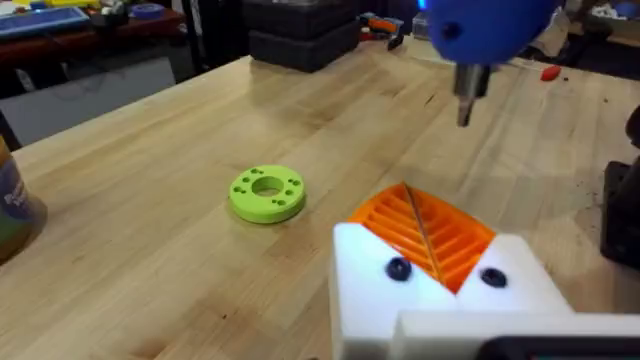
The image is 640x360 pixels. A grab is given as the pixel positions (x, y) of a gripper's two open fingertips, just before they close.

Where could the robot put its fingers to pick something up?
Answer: [[268, 196], [313, 200]]

